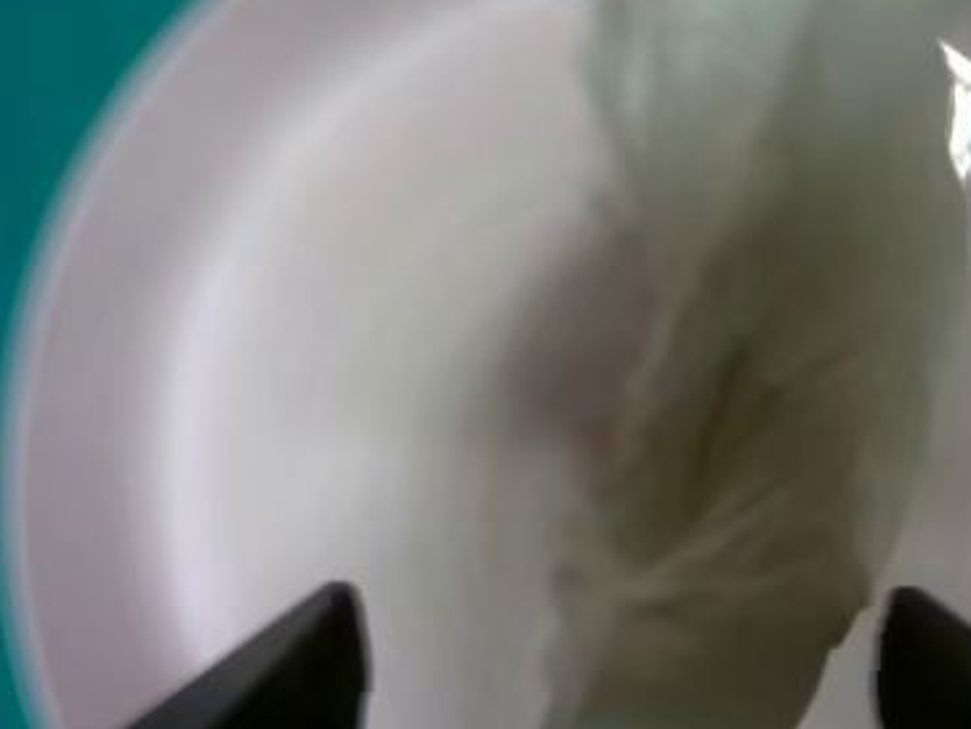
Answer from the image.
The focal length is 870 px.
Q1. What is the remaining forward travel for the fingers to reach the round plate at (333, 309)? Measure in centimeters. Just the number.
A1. 5.4

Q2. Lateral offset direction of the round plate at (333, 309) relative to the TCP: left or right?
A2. left

